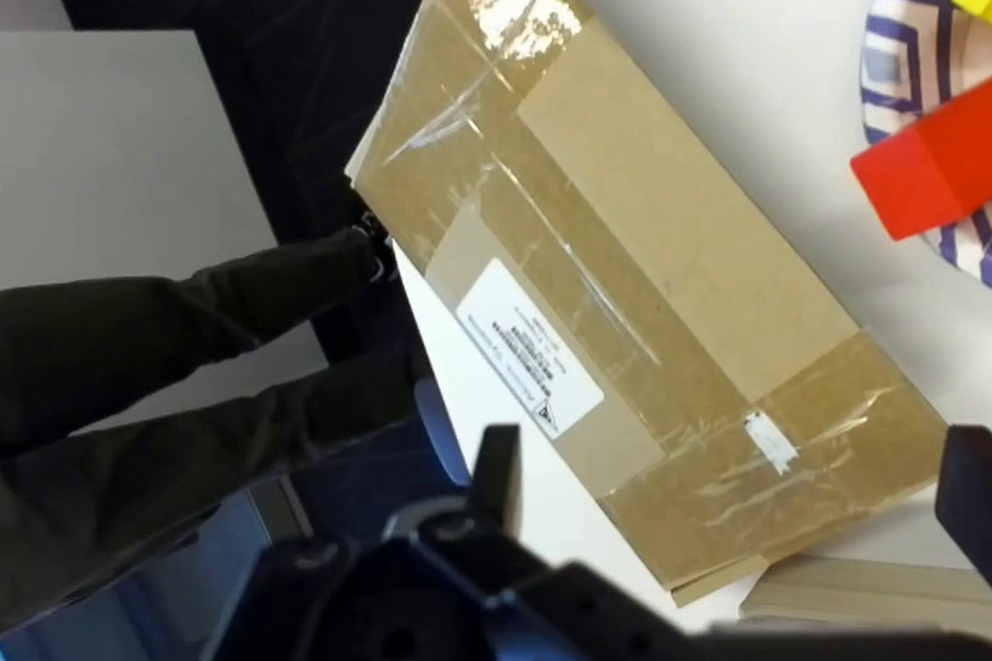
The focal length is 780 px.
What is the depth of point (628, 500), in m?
0.345
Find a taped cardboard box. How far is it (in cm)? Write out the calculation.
Pixel: (732, 417)
Edge pixels: (408, 41), (829, 535)
Size in pixels = √((829 - 408)² + (535 - 41)²) = 649 px
Actual size ≈ 24.9 cm
Distance from the camera = focal length × actual size / size in pixels = 780 × 24.9 / 649 = 29.9 cm
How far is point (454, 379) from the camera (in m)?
0.458
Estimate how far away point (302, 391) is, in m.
1.243
